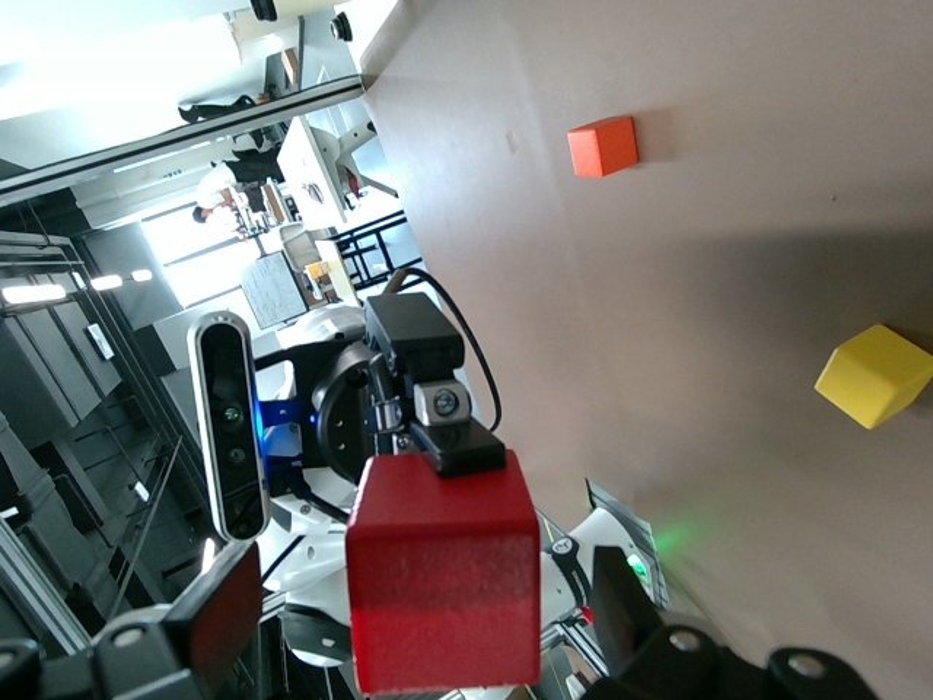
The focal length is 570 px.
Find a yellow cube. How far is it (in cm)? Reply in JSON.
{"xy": [875, 375], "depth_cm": 39.5}
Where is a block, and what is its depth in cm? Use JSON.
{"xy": [446, 582], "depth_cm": 12.9}
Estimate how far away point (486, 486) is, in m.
0.146
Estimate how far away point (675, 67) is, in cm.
49.6
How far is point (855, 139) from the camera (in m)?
0.386
